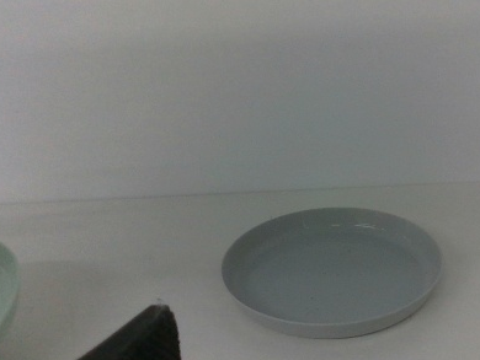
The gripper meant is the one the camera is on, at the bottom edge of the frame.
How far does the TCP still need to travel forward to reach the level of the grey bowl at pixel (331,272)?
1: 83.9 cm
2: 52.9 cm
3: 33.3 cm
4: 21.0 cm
3: 33.3 cm
